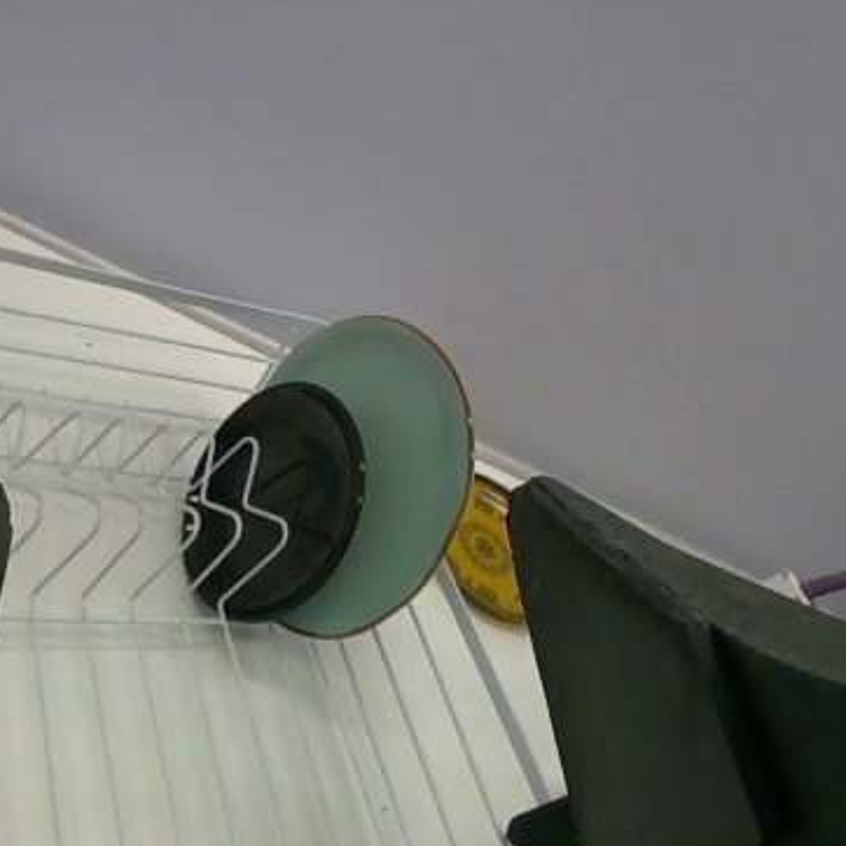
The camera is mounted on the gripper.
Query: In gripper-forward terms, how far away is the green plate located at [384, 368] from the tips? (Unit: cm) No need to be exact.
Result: Estimated 24cm.
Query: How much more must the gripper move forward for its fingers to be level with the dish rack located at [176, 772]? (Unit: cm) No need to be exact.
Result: 7cm from the fingertips.
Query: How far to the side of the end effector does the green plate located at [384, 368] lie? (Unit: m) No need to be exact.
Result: Maybe 0.05m right.
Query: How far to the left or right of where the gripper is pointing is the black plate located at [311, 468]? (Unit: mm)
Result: Should be 16mm right.
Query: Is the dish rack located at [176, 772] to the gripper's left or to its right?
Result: Should be left.
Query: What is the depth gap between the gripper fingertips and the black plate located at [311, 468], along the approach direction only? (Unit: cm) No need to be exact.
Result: The black plate located at [311, 468]: 20cm.
